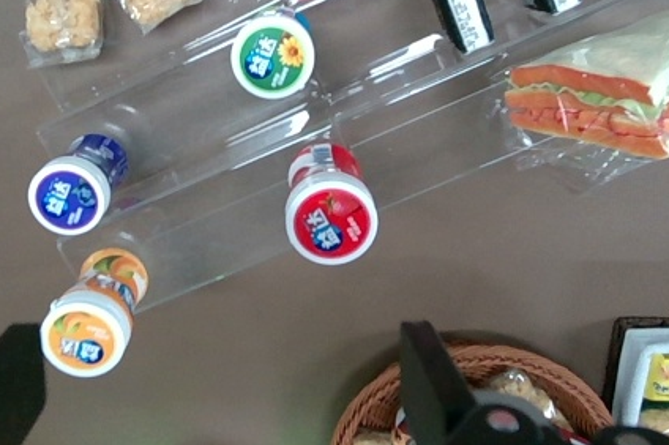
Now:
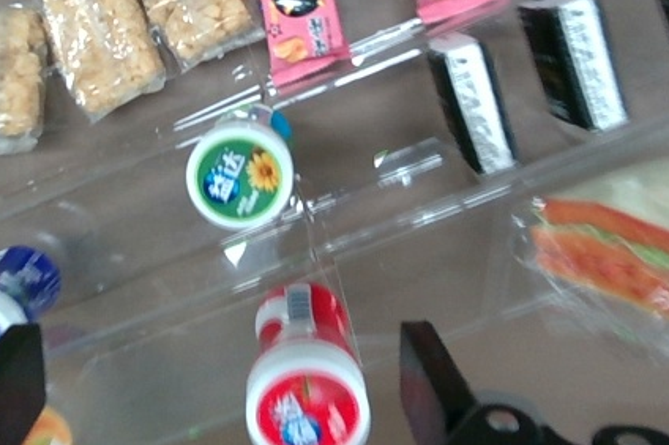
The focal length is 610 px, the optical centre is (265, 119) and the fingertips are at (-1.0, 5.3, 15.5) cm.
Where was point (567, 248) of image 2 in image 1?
[531, 104]
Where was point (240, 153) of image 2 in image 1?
[273, 38]
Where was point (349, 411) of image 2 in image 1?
[362, 219]
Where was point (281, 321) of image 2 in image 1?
[309, 167]
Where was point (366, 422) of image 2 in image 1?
[375, 228]
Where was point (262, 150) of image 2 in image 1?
[290, 35]
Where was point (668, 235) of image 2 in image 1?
[599, 79]
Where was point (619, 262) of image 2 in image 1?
[568, 109]
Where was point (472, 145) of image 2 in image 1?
[457, 30]
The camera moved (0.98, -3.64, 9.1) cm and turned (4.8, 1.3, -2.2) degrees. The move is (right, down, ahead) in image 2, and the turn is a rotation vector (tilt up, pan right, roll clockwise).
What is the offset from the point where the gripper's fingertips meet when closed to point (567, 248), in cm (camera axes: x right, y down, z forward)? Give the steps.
Match in image 1: (531, 104)
Lens distortion: small
With the camera's turn undone = (531, 104) rotated by (-4.8, -1.3, 2.2) degrees = (515, 165)
Shift in y = 165 - 248 = -83 px
Pixels from centre = 165 - 119 = 46 px
Depth = (focal length · move down - pixels from centre · move ahead) / shift = (610 · (-3.64) - 46 · 9.1) / (-83) = (-2220.4 - 418.6) / (-83) = -2639 / (-83) = 31.8 cm
Right of the camera ≈ 15.9 cm
Down from the camera ≈ 6.8 cm
Offset = (right, down, depth) - fingertips = (15.9, 6.8, 31.8) - (-1.0, 5.3, 15.5) = (16.9, 1.5, 16.3) cm
Between the fingers? no
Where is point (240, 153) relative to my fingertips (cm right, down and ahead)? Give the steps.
Match in image 1: (273, 38)
Lens distortion: small
With the camera's turn undone = (273, 38) rotated by (-4.8, -1.3, 2.2) degrees = (261, 90)
Shift in y = 90 - 153 = -63 px
Pixels from centre = 90 - 119 = -29 px
Depth = (focal length · move down - pixels from centre · move ahead) / shift = (610 · (-3.64) - (-29) · 9.1) / (-63) = (-2220.4 - (-263.9)) / (-63) = -1956.5 / (-63) = 31.1 cm
Right of the camera = (x - centre x) · depth / focal length = (240 - 265) · 31.1 / 610 = -1.3 cm
Down from the camera = (y - centre y) · depth / focal length = (153 - 119) · 31.1 / 610 = 1.7 cm
Offset = (right, down, depth) - fingertips = (-1.3, 1.7, 31.1) - (-1.0, 5.3, 15.5) = (-0.3, -3.6, 15.6) cm
Between the fingers? no
